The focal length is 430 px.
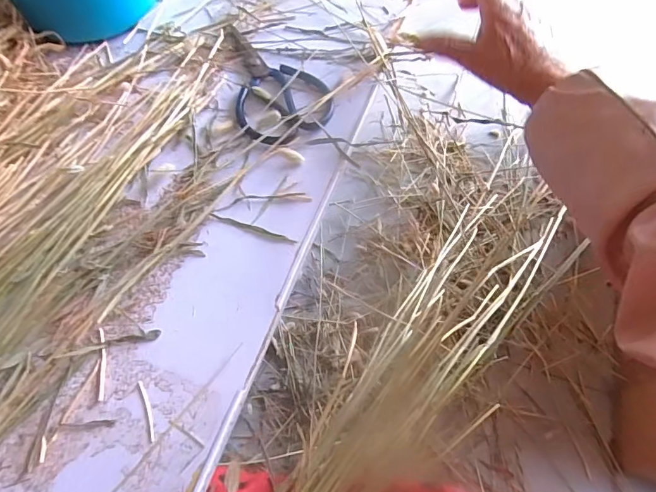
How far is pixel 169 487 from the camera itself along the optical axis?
30.1cm

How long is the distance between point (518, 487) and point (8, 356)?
0.740 meters

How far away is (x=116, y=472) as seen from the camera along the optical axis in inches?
12.09

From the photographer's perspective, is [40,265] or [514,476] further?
[514,476]

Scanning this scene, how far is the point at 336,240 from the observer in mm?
916

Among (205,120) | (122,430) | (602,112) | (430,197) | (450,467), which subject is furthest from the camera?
(430,197)

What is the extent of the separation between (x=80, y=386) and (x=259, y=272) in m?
0.163

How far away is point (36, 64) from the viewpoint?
1.521 feet

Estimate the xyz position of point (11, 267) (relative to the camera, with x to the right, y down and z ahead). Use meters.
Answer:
(-0.271, 0.019, 0.367)

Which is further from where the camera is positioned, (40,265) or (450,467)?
(450,467)

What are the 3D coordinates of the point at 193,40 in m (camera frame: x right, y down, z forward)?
(-0.153, -0.232, 0.485)

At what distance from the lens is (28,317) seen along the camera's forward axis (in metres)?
0.354

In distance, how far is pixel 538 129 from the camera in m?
0.330

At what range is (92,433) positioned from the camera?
1.047 ft

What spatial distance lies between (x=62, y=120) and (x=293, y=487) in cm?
41.6

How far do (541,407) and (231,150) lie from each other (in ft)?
2.271

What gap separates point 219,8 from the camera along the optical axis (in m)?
0.525

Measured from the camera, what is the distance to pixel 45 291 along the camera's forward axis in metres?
0.363

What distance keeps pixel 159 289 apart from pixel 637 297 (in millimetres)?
349

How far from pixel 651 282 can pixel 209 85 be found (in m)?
0.432

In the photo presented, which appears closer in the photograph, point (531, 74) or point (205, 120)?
point (531, 74)

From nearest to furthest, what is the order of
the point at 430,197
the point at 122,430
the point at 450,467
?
the point at 122,430 < the point at 450,467 < the point at 430,197

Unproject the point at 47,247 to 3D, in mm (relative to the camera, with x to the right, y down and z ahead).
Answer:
(-246, 1, 376)
